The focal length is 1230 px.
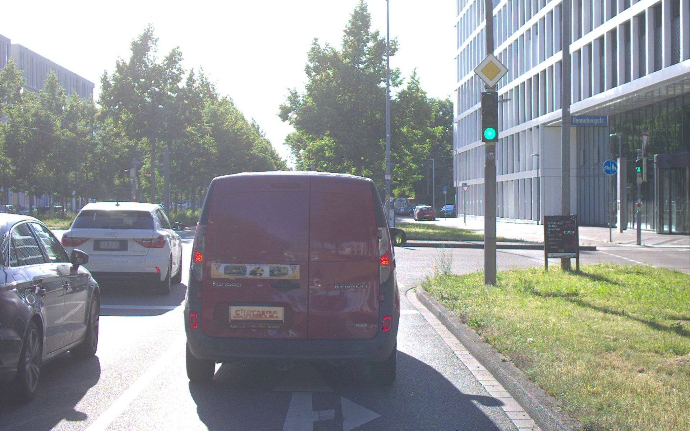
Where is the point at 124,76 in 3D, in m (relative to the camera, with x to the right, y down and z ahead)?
(-11.81, -7.23, 66.57)

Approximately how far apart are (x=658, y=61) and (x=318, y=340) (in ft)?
154

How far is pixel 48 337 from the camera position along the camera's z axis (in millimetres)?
9350

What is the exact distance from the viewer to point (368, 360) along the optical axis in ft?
31.3

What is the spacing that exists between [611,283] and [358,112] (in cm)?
4343

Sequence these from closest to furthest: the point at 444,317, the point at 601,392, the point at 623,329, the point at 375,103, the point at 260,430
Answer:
the point at 260,430 → the point at 601,392 → the point at 623,329 → the point at 444,317 → the point at 375,103

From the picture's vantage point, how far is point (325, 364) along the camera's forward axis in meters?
9.43

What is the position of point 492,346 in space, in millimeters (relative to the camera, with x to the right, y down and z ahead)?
(1508, 1356, 12410)

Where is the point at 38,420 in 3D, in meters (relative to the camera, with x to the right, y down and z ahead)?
(-2.12, 1.45, 8.58)

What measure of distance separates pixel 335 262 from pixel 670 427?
2.97 metres

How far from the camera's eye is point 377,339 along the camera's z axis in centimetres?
958

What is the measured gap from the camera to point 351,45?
214 feet

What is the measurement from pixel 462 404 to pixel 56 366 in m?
3.35

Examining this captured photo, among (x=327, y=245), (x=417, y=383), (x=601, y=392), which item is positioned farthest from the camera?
(x=417, y=383)

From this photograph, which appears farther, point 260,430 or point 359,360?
point 359,360

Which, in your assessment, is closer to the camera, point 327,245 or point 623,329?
point 327,245

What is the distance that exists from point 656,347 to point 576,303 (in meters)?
4.38

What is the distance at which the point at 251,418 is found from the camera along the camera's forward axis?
873 cm

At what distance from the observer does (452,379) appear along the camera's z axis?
10.8 m

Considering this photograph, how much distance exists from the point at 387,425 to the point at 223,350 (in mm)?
1697

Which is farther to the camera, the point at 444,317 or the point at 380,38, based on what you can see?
the point at 380,38

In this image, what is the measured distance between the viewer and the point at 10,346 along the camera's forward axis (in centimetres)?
836

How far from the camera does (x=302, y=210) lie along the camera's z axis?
9541mm
